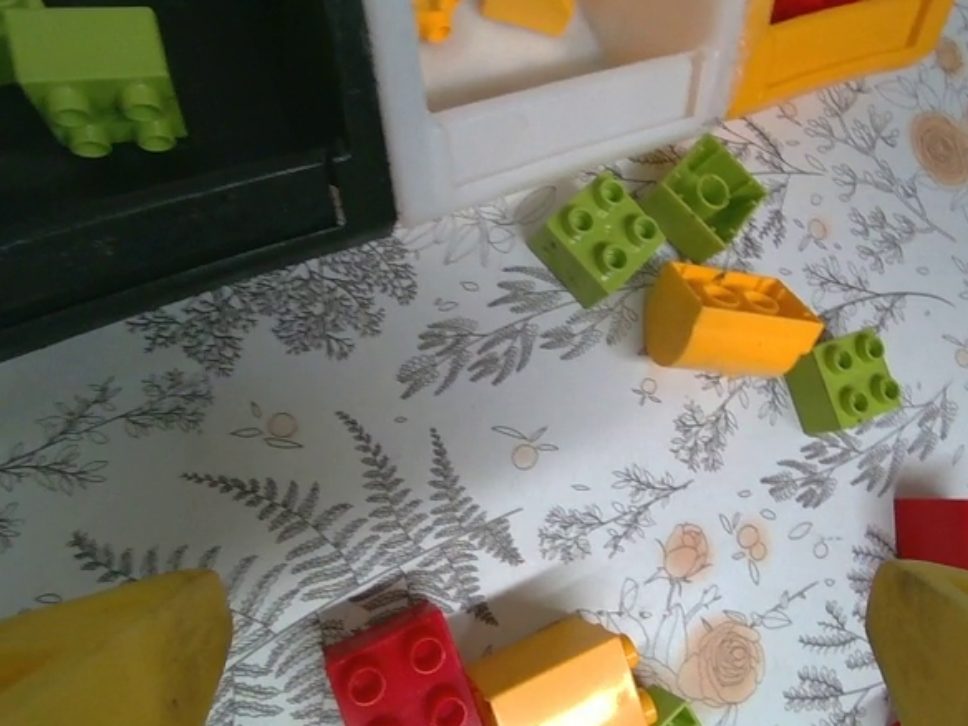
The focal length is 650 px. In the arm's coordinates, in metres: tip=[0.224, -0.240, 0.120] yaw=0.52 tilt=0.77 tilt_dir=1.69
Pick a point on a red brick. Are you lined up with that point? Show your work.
Red brick: at (403, 683)
Where the gripper would land if it went straight down: (420, 560)
Offset right in the picture ≈ -0.007 m
Offset up in the picture ≈ -0.030 m
Picture right, in the arm's axes = (cos(yaw), sin(yaw)) = (cos(0.52), sin(0.52)) = (0.868, 0.497)
Picture up, in the arm's axes = (-sin(yaw), cos(yaw)) = (-0.497, 0.868)
Move = offset right × picture right + offset up × picture up = -0.007 × (0.868, 0.497) + (-0.030) × (-0.497, 0.868) = (0.009, -0.030) m
Target = tip + move = (0.224, -0.240) + (0.009, -0.030) = (0.233, -0.270) m
Length of the move = √(0.009² + (-0.030)²) = 0.031 m
Lined up (within 0.02 m)? 0.031 ≥ 0.02, so no
